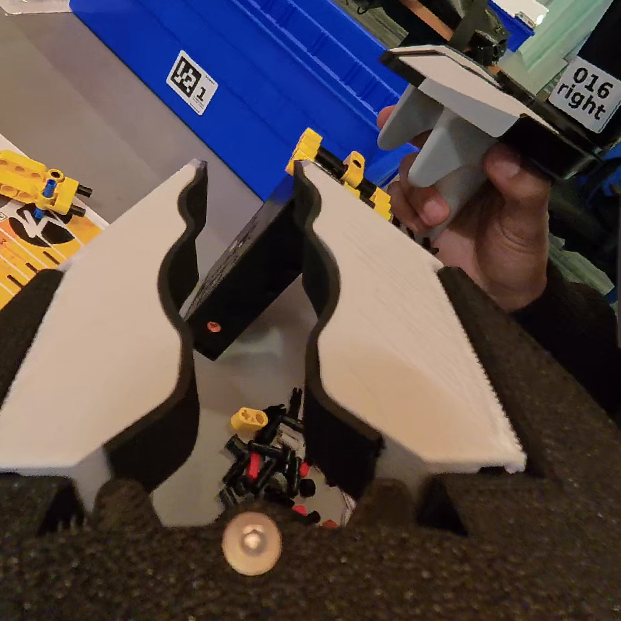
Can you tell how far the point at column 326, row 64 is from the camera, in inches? 19.2
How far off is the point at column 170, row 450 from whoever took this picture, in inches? 3.0
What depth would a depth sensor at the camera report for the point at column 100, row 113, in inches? 12.3
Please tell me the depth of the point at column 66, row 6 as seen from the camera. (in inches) 14.2
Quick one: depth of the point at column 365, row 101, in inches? 19.3
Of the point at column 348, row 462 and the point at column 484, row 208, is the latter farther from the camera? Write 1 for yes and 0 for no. 1
